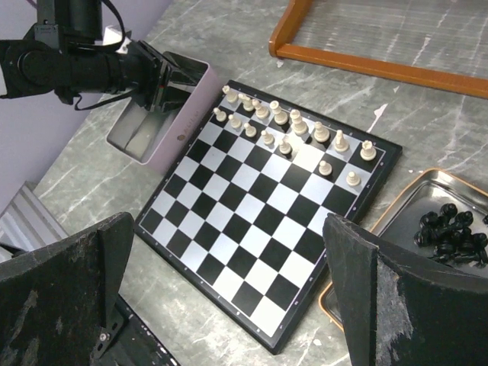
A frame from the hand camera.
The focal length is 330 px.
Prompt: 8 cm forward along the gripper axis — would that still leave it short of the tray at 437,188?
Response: Yes

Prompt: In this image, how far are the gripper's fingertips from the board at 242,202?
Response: 29.8 cm

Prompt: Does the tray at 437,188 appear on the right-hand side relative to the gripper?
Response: Yes

